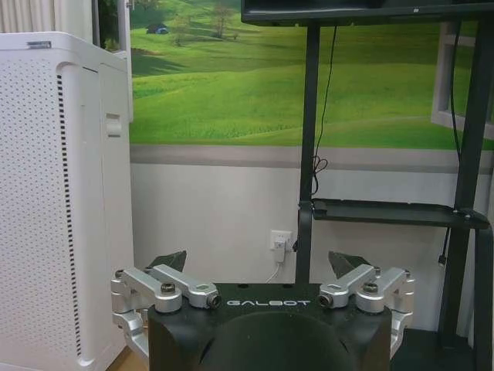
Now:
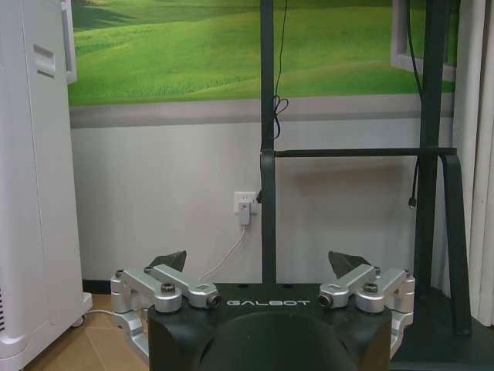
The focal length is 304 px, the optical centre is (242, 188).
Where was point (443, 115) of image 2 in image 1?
[481, 172]
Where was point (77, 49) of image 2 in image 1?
[134, 92]
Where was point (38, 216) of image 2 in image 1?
[105, 259]
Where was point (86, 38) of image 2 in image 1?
[143, 83]
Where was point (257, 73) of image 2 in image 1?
[299, 123]
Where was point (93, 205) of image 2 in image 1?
[143, 231]
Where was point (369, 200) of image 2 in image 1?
[400, 247]
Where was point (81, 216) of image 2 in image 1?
[132, 240]
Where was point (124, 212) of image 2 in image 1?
[170, 240]
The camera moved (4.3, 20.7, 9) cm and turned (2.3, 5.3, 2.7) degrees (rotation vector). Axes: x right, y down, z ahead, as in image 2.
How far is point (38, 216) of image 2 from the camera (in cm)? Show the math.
Same point in image 1: (105, 259)
Lens distortion: small
Without the rotation = (105, 259) rotated by (-2.3, -5.3, -2.7) degrees = (72, 283)
Disparity in y = 283 − 216 = 67 px
Pixels from centre = 283 − 188 = 95 px
Depth = (focal length × move down − pixels from centre × move ahead) / disparity = (304 × 20.7 − 95 × 9) / 67 = (6292.8 − 855) / 67 = 5437.8 / 67 = 81.2 cm
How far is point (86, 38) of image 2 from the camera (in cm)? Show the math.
Same point in image 1: (143, 83)
Lens distortion: small
Without the rotation = (143, 83) rotated by (-2.3, -5.3, -2.7) degrees = (108, 99)
Disparity in y = 99 − 38 = 61 px
Pixels from centre = 99 − 188 = -89 px
Depth = (focal length × move down − pixels from centre × move ahead) / disparity = (304 × 20.7 − (-89) × 9) / 61 = (6292.8 − (-801)) / 61 = 7093.8 / 61 = 116.3 cm
